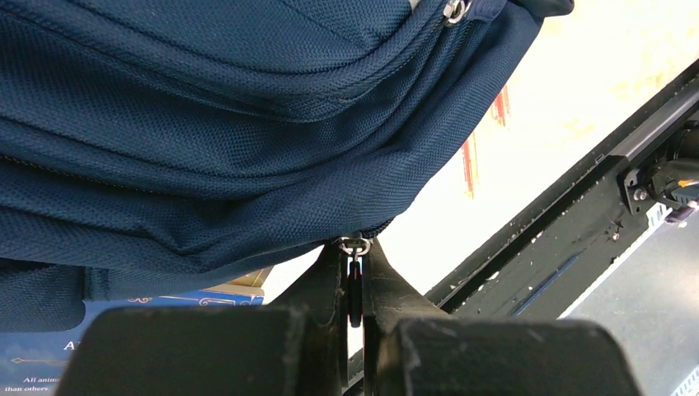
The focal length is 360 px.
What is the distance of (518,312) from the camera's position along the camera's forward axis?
1.248ft

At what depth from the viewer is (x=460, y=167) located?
1.020 feet

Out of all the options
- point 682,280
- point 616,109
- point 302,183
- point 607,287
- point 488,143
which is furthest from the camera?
point 682,280

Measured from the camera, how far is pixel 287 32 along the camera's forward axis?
0.092 m

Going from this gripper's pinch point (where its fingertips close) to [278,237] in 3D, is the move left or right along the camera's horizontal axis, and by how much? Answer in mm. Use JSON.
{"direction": "left", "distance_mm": 24}

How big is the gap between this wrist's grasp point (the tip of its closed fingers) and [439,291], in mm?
218

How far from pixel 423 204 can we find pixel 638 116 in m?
0.288

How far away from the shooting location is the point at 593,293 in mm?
430

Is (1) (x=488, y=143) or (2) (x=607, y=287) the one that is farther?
(2) (x=607, y=287)

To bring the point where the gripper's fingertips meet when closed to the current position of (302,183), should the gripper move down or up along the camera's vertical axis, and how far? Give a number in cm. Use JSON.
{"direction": "up", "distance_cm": 2.4}

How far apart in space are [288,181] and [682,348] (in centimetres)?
74.4

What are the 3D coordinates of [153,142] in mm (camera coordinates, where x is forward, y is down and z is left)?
(95, -15, 54)

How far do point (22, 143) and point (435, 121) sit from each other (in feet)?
0.375

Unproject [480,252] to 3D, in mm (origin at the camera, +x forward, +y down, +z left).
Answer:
(347, 53, -122)

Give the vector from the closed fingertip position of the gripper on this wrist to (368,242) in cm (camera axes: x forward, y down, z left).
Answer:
(-2.2, -0.4, -0.5)

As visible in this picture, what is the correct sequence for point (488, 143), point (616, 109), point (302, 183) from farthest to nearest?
1. point (616, 109)
2. point (488, 143)
3. point (302, 183)

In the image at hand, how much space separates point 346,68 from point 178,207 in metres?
0.067

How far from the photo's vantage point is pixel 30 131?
0.284 ft

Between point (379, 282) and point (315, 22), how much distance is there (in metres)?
0.070

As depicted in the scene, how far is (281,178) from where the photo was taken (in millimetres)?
114

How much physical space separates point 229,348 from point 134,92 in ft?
0.282

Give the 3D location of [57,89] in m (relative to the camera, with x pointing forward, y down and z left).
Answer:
(0.085, -0.026, 0.072)

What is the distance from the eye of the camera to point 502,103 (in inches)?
12.25

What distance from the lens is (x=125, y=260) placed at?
0.104 metres

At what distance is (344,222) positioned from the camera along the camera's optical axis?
112 mm

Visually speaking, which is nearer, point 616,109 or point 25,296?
point 25,296

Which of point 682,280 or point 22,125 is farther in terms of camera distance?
point 682,280
